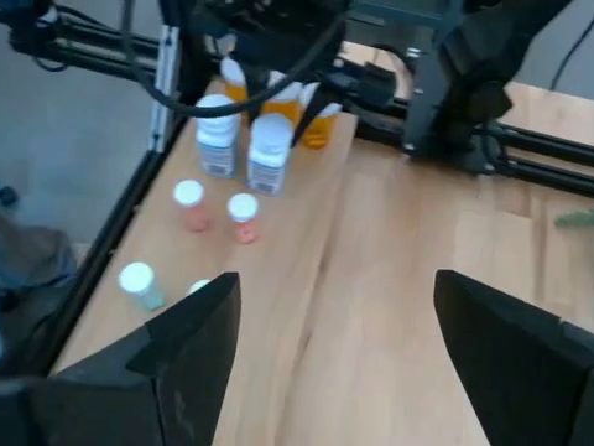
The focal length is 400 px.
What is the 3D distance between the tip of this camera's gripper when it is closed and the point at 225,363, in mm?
37

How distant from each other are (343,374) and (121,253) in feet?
0.837

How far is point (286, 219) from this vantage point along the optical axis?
43.2 centimetres

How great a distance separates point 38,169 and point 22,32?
1058mm

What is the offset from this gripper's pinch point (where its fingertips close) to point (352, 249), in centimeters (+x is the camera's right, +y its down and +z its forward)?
(5.3, 1.4, 36.1)

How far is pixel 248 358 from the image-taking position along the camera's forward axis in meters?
0.363

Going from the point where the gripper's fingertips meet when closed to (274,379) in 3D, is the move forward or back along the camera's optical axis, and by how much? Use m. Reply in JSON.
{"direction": "forward", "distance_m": 0.247}

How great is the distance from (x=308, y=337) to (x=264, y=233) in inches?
4.66

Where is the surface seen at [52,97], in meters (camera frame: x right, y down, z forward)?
(-0.986, -0.508, 1.608)

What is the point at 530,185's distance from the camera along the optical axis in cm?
52.8

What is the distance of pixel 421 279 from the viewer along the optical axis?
1.499 ft

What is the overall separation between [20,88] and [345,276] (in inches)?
69.53

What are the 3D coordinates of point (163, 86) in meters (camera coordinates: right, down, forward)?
(-0.164, -0.169, 0.493)

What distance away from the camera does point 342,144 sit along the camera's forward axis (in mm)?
486

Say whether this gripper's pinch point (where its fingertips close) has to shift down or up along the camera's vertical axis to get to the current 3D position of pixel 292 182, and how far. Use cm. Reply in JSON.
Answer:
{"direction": "up", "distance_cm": 6.3}

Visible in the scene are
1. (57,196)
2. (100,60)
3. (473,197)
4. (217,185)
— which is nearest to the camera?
(217,185)

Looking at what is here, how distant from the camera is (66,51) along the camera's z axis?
0.572m

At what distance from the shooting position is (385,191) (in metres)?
0.511

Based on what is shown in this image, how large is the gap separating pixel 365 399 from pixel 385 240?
0.585ft

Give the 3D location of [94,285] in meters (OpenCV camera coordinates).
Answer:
(-0.215, 0.066, 0.427)

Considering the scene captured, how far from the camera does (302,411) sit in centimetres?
38.5

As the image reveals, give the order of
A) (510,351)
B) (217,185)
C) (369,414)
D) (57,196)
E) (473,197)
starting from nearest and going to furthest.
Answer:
(510,351), (369,414), (217,185), (473,197), (57,196)

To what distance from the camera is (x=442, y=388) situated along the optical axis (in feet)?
1.318

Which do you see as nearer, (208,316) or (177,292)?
(208,316)

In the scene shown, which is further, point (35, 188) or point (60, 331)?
point (35, 188)

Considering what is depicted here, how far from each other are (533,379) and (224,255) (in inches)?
14.18

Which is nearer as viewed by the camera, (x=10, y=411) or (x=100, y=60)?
(x=10, y=411)
